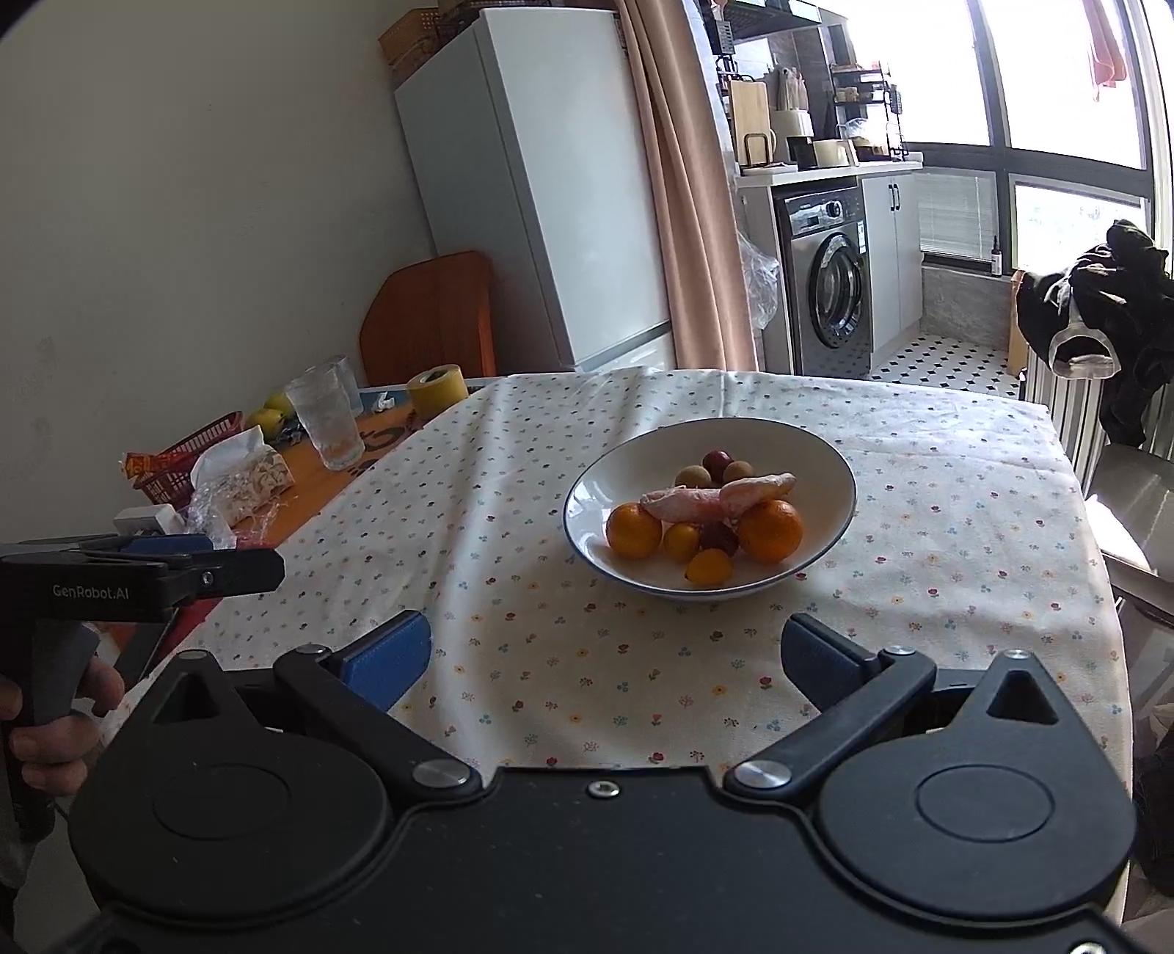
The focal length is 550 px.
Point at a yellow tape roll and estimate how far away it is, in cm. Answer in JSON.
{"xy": [438, 389], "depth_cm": 70.8}
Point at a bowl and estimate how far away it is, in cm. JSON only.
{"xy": [646, 465], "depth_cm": 45.2}
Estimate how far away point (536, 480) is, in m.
0.51
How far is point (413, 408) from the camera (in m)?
0.79
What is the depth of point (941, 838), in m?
0.04
